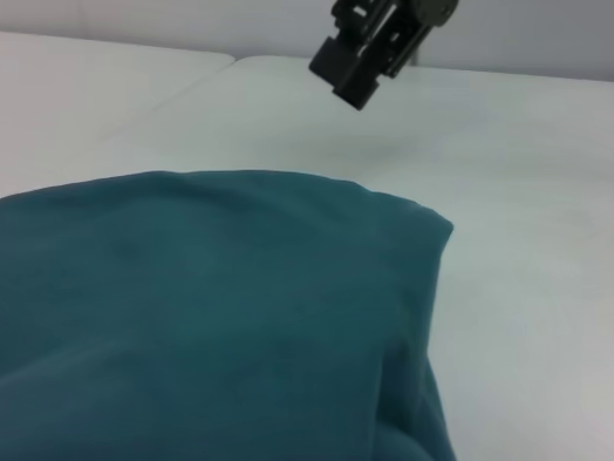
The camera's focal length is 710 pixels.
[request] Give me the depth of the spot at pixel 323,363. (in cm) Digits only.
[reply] 21.4
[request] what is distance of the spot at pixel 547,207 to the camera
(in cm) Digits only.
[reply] 42.6
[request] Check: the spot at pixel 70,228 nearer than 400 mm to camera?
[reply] yes
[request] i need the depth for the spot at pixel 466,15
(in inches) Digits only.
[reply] 25.6
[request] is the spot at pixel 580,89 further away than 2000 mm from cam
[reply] no
